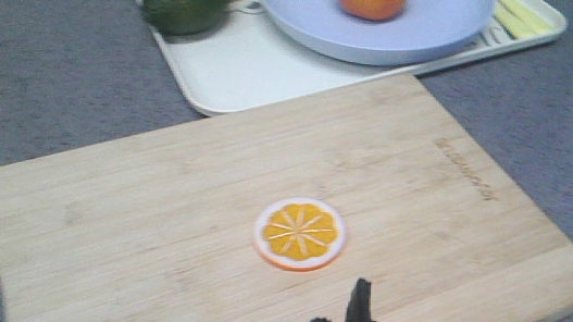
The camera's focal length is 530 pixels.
**After turning this image 90 degrees to the right, is the plate at [431, 29] in the bottom or top half?
a. top
b. bottom**
b. bottom

**Suppose the lens faces north horizontally: is the plate at [431, 29] more to the west or east of the image centre?
a. west
b. east**
b. east

